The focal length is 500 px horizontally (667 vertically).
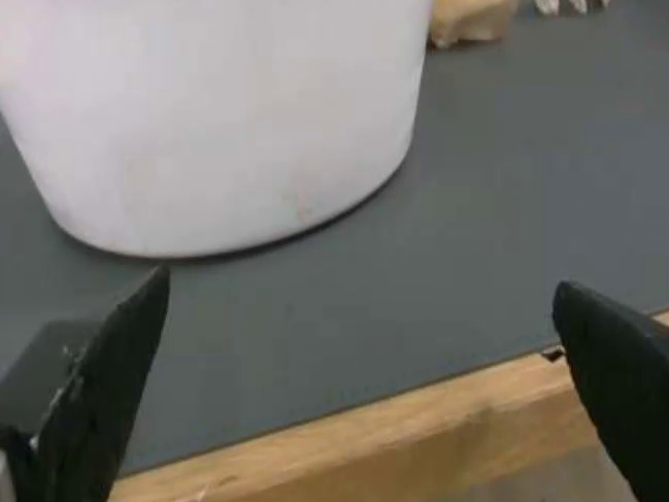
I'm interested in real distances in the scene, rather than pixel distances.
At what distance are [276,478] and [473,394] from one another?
0.06 metres

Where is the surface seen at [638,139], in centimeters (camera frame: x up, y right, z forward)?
(3.9, 14.5, 24.4)

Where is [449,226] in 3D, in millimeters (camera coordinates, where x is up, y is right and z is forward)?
(7, 46, 201)

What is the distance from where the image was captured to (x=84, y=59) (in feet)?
0.49

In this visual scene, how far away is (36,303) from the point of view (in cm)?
18.1

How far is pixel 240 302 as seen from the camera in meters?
0.17

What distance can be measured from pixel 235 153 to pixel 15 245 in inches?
4.58

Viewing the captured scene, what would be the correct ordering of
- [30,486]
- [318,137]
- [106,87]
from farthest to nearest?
[318,137] → [106,87] → [30,486]

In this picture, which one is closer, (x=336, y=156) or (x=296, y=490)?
(x=296, y=490)

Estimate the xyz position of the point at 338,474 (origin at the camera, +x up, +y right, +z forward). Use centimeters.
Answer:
(-4.5, 0.1, 13.2)

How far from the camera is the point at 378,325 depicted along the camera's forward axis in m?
0.16

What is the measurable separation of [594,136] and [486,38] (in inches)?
5.63

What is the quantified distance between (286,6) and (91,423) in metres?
0.11

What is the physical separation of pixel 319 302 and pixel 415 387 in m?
0.04

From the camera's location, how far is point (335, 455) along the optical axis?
5.15 inches

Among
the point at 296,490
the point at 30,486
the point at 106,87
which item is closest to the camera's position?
the point at 30,486

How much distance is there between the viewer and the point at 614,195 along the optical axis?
0.684 feet

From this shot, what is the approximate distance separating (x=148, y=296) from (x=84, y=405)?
0.106ft

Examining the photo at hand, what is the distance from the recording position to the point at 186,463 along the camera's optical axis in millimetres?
131

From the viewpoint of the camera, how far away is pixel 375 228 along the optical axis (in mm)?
203

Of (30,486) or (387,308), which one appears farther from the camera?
(387,308)

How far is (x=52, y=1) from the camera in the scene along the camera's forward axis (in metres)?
0.14

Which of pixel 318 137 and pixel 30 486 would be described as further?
pixel 318 137
